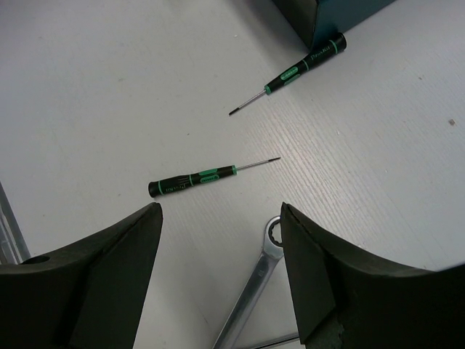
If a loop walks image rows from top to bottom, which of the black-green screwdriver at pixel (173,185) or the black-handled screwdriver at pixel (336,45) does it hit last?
the black-green screwdriver
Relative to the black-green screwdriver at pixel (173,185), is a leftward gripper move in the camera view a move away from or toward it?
toward
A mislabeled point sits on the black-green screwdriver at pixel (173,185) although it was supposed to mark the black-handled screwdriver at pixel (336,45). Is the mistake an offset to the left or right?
left
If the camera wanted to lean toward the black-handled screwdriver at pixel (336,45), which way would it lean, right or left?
right
